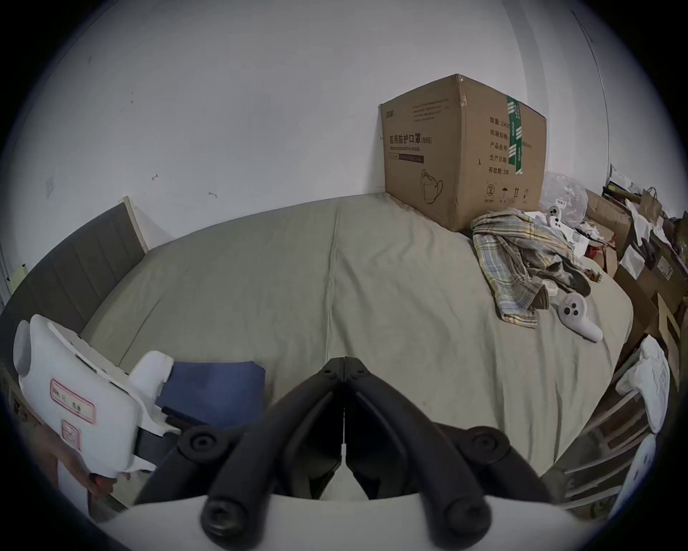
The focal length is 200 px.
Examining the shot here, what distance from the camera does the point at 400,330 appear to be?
0.296 metres

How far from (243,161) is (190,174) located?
1.006 ft

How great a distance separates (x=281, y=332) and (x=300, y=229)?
445 millimetres

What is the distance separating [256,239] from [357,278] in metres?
0.431

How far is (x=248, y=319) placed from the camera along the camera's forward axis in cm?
34.2

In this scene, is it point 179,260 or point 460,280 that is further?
point 179,260

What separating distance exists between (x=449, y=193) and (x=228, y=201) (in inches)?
39.49

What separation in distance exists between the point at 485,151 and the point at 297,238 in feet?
2.145

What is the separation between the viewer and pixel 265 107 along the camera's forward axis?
27.41 inches

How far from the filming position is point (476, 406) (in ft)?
0.585

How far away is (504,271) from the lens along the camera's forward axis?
370 millimetres

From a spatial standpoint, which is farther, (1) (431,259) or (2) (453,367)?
(1) (431,259)

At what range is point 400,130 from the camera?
0.716 metres

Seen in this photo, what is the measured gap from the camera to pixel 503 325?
270 mm

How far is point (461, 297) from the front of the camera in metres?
0.339

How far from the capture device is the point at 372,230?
0.608 m

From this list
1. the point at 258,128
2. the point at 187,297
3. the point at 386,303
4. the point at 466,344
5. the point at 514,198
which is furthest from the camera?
the point at 258,128

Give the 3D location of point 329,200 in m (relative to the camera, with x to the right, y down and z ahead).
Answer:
(-0.071, -0.375, 0.969)

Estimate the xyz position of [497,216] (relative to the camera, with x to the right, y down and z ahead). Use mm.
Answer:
(424, -163, 441)

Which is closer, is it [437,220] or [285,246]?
[285,246]

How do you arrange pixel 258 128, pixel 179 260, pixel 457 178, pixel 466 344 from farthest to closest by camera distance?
pixel 258 128 > pixel 179 260 > pixel 457 178 > pixel 466 344

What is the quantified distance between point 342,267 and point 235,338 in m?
0.265

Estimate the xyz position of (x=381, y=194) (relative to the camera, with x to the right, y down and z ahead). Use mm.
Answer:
(197, -422, 992)
